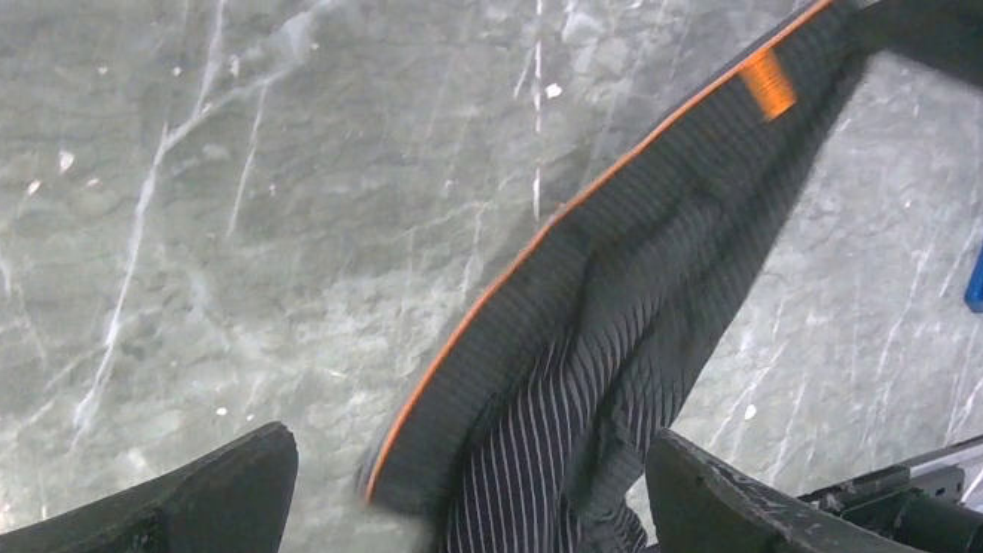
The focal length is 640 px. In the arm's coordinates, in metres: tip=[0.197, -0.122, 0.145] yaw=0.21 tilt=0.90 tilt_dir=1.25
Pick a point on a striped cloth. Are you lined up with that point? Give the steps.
Striped cloth: at (558, 379)
Spot straight below the gripper: (300, 360)
Gap right in the image ≈ 0.124 m
Gap up in the image ≈ -0.016 m
Image right, in the arm's axes = (cos(yaw), sin(yaw)) = (cos(0.21), sin(0.21)) = (0.978, 0.208)
Image up, in the arm's axes = (-sin(yaw), cos(yaw)) = (-0.208, 0.978)
Move = gap right × image right + gap up × image up = 0.124 × (0.978, 0.208) + (-0.016) × (-0.208, 0.978) = (0.125, 0.010) m
Goal = tip + move = (0.197, -0.122) + (0.125, 0.010) = (0.322, -0.112) m
Length of the move = √(0.125² + 0.010²) = 0.125 m
Lined up (within 0.02 m)? 0.125 ≥ 0.02, so no
